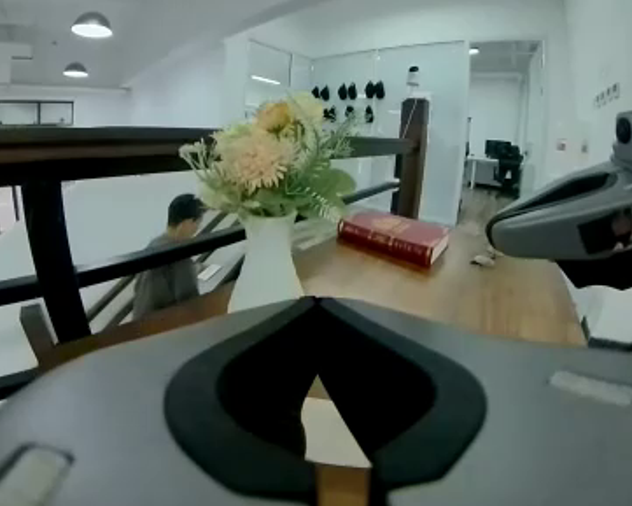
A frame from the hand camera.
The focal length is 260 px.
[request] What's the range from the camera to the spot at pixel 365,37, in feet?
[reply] 9.4 feet
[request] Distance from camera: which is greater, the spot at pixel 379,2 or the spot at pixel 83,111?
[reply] the spot at pixel 83,111
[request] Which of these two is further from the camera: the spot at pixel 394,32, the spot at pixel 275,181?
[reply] the spot at pixel 394,32
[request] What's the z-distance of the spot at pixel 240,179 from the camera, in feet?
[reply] 0.7 feet
